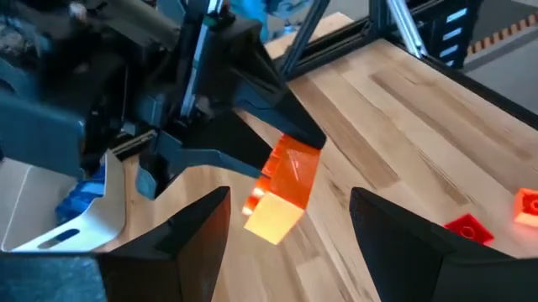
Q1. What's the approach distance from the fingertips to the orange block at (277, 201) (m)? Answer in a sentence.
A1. Along the gripper's pointing direction, the orange block at (277, 201) lies ahead of the fingertips by 0.006 m.

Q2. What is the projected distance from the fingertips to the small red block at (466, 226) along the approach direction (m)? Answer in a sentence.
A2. To be level with the small red block at (466, 226), the gripper must still advance 0.141 m.

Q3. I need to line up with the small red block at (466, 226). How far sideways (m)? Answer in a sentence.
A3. Measured left/right from the fingertips, the small red block at (466, 226) sits 0.191 m to the right.

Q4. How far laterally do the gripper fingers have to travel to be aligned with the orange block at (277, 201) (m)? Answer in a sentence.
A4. In the left-right direction, the orange block at (277, 201) is displaced from the claw by 0.007 m to the left.

